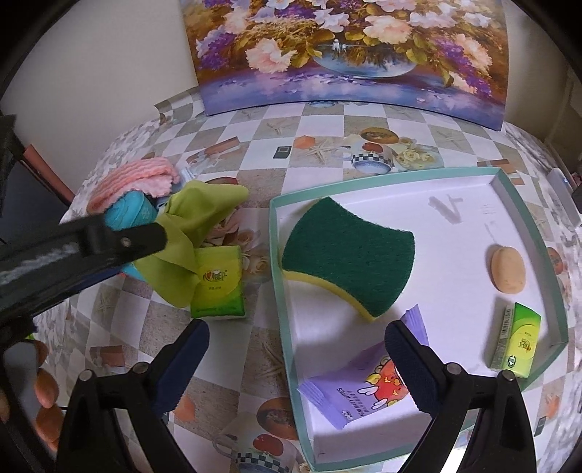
Which has more distance from the camera: the green-and-yellow sponge seen at 349,255 or the purple packet seen at 349,397? the green-and-yellow sponge
Which has more distance from the camera: the surface at 429,190 or the surface at 418,376? the surface at 429,190
Which has more distance from the camera: the surface at 135,210 or the surface at 423,86? the surface at 423,86
Which has more distance from the camera: the mint-edged tray seen at 276,255 or the surface at 377,152? the surface at 377,152
